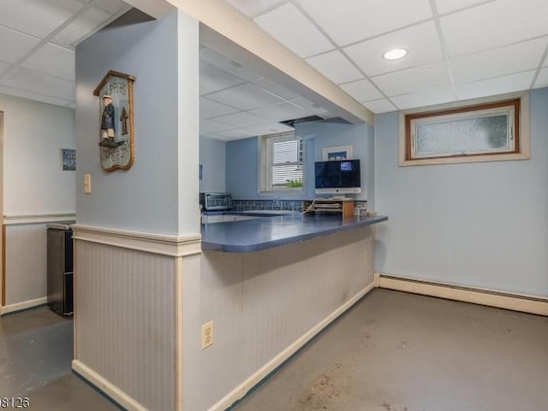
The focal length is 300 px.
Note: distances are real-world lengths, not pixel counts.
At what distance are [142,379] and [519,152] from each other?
3.96 metres

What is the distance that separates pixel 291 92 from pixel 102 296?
2.53 meters

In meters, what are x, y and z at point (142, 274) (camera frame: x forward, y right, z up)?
(1.68, -0.71, -0.38)

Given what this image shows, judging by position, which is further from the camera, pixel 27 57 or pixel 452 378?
pixel 27 57

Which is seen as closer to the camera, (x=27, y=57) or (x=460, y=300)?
(x=27, y=57)

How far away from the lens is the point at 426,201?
12.1ft

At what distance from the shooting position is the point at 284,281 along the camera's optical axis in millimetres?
2253

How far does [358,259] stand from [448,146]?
5.81 feet

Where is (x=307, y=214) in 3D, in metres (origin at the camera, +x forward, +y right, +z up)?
(3.88, 0.44, -0.11)

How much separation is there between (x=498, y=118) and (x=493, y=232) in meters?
1.29

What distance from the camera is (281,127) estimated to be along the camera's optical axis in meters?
4.86

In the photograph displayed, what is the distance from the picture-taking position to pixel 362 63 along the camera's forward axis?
2520 millimetres

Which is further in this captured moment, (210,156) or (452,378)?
(210,156)

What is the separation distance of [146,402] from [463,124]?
4016 mm

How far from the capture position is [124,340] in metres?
1.81

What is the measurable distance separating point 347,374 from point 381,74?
8.25 ft

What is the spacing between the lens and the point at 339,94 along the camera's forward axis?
3143mm

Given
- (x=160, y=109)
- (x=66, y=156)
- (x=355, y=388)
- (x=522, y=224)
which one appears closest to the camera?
(x=160, y=109)

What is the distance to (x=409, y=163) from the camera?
3788mm

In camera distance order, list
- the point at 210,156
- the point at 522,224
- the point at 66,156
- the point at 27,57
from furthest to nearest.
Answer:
the point at 210,156, the point at 66,156, the point at 522,224, the point at 27,57

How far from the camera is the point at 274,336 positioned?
2.17 metres

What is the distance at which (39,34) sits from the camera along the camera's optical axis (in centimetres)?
216

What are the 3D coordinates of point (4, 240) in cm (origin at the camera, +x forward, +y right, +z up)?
(338, -289, -38)
